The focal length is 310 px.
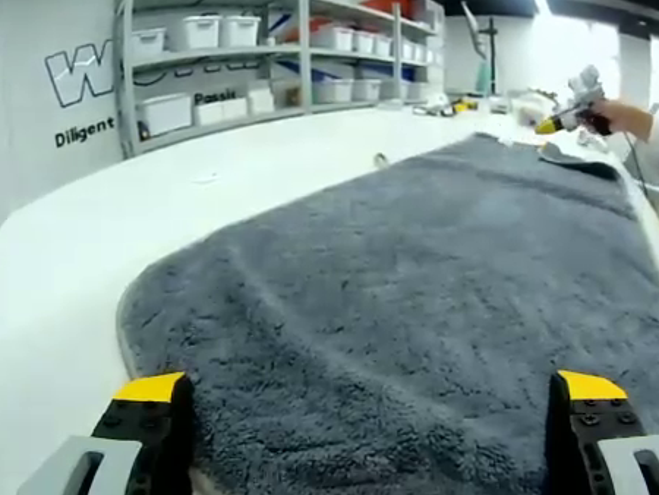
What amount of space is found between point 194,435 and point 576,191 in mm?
426

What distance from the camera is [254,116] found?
7.828 feet

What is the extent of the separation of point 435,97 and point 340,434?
4.424 feet

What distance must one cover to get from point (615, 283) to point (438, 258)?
0.13 meters

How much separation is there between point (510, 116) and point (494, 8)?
16.741 feet

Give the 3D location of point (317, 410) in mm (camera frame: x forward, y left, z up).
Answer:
(103, 6, -60)

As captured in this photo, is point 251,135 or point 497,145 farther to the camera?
point 251,135

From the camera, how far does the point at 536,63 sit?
4051mm

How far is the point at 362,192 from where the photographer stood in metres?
0.30

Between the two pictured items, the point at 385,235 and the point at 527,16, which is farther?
the point at 527,16

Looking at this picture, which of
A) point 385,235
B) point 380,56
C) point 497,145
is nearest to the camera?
point 385,235

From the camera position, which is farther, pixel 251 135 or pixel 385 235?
pixel 251 135

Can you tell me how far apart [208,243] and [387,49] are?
3.91 metres

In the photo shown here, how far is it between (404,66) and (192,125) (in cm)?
351.7

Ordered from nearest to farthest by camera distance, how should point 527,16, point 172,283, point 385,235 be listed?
1. point 172,283
2. point 385,235
3. point 527,16

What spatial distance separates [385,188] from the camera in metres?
0.32

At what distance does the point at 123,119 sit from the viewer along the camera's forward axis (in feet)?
6.14

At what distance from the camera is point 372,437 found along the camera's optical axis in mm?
91

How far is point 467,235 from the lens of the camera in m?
0.21

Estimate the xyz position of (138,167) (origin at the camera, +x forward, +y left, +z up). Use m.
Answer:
(0.624, 0.463, 0.185)

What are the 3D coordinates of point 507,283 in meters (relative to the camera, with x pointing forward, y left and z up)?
(0.159, -0.103, -0.021)

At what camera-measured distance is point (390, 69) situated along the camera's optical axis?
3958mm

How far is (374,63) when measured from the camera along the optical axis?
376.9 centimetres
